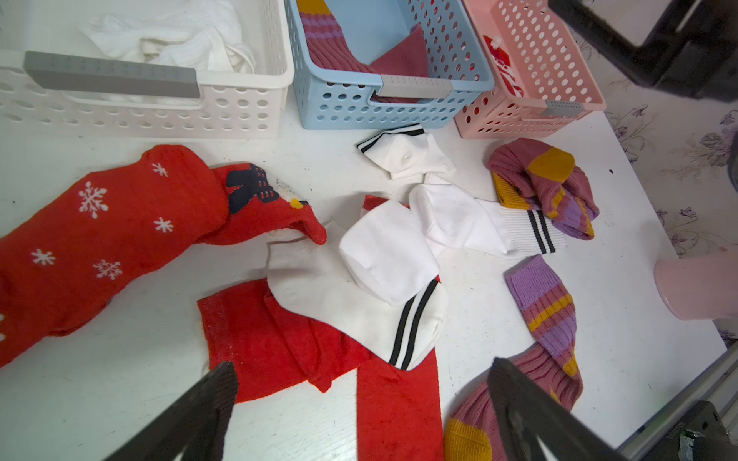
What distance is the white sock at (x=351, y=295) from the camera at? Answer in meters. 0.227
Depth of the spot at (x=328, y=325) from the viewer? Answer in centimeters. 21.5
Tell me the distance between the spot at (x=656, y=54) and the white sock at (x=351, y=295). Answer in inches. 9.2
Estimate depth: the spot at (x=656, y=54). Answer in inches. 5.3
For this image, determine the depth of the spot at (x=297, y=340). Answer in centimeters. 20.5
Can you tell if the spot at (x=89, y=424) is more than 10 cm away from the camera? Yes.
